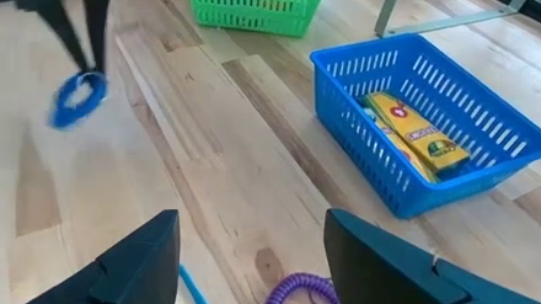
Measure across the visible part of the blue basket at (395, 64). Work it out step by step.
Actual size ≈ 11.8 cm
Edge pixels: (357, 163), (470, 74)
Size in the image = sqrt((470 - 357)^2 + (163 - 74)^2) = 144 px
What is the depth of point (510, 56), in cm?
44.1
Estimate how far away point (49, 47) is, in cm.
42.4
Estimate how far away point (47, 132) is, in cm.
33.8
